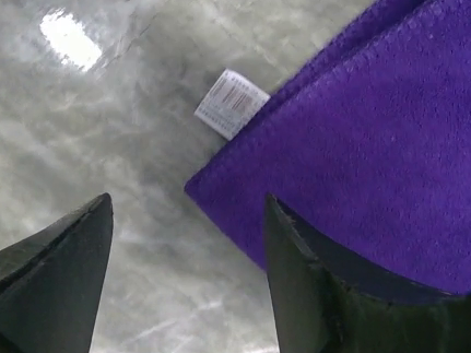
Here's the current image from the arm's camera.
**Question:** Along the viewing direction, how far away is the purple towel at x=400, y=143, in centimeters? Digits only.
**Answer:** 16

**Question:** Quick check: width of the white tag at x=234, y=99, in centimeters? Digits only.
**Answer:** 2

**Question:** For this image, determine the depth of the white tag at x=234, y=99. Measure in centimeters. Digits only.
**Answer:** 17

**Question:** Estimate, in the real 3D scene, the distance from the purple towel at x=400, y=143 to the white tag at x=234, y=99. Measure in centimeters. Digits only.
**Answer:** 7

